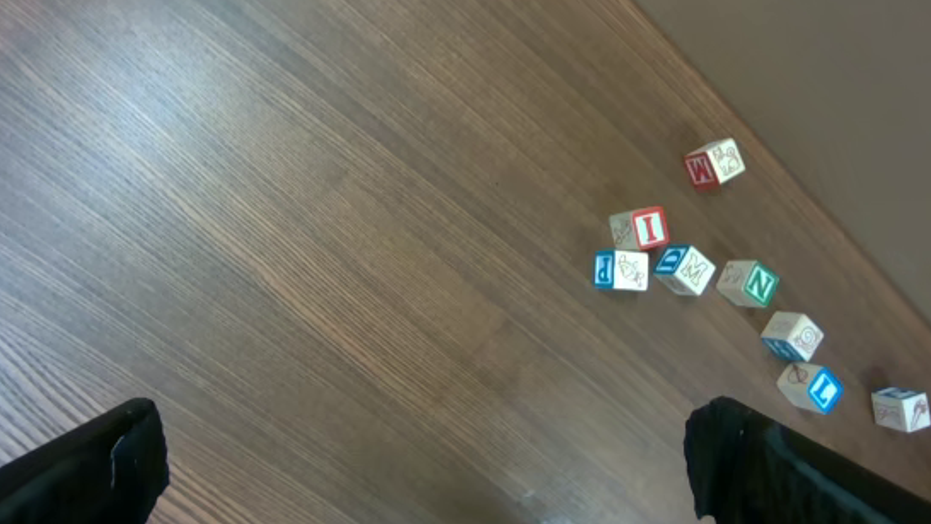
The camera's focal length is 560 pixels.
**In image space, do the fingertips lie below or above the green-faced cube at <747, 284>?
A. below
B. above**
A. below

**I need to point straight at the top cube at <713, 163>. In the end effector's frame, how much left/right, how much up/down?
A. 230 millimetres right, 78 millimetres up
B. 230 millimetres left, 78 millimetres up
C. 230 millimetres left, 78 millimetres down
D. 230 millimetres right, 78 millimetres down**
D. 230 millimetres right, 78 millimetres down

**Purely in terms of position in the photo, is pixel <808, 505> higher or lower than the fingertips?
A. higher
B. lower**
B. lower

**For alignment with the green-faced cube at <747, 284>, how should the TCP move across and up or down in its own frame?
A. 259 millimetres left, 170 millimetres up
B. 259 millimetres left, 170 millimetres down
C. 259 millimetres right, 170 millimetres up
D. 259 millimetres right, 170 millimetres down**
D. 259 millimetres right, 170 millimetres down

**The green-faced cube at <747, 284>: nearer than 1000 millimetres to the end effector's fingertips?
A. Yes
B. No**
A. Yes

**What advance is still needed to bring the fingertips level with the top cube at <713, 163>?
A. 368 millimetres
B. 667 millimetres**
A. 368 millimetres

